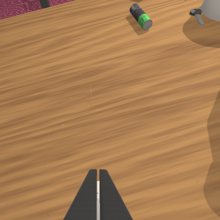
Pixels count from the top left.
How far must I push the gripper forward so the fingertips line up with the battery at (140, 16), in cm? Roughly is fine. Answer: 22 centimetres
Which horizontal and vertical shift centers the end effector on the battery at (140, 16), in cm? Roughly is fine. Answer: 8 centimetres to the right, 15 centimetres up
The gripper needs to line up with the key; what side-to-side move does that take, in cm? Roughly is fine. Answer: 18 centimetres to the right
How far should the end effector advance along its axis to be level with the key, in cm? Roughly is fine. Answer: 23 centimetres
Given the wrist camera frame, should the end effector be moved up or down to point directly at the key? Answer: up
